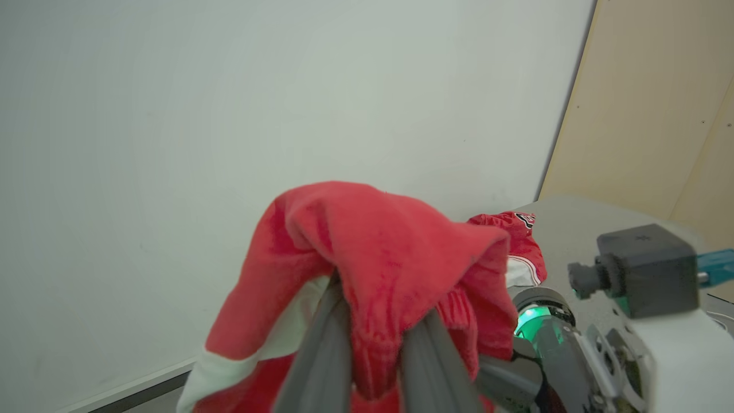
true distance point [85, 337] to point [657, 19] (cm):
197.6
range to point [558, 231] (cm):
70.6
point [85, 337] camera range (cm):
48.4
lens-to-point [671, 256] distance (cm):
10.7
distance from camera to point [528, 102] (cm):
117.3
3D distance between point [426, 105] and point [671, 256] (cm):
80.2
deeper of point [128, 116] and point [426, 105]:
point [426, 105]
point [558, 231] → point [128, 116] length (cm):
93.4
